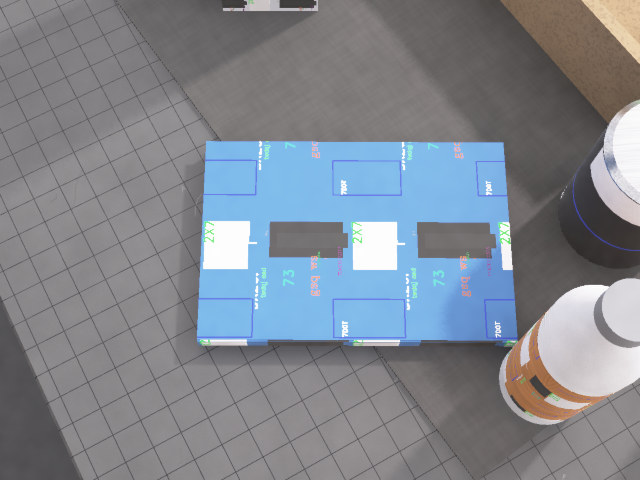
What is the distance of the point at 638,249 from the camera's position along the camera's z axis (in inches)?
22.24

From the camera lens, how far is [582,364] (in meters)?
0.45

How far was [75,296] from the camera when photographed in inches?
23.63

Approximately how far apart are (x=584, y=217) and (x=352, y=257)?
14.9 centimetres

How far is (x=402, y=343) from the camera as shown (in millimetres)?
581

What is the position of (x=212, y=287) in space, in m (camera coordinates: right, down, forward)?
(-0.070, 0.031, 0.587)

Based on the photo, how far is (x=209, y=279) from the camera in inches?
23.18

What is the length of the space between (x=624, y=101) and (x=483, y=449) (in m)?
0.25

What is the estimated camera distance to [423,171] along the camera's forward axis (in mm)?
615

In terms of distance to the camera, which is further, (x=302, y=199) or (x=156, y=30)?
(x=156, y=30)

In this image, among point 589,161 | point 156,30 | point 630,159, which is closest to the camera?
point 630,159

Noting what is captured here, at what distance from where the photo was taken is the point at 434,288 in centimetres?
58.8

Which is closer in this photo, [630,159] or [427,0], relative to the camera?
[630,159]

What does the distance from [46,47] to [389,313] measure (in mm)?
319

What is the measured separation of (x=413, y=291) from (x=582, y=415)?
0.13 meters

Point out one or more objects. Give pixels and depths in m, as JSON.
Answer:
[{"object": "bottle", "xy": [575, 353], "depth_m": 0.448}]

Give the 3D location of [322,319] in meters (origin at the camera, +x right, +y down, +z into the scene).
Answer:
(0.002, 0.051, 0.580)

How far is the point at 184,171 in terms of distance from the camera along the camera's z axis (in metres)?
0.63
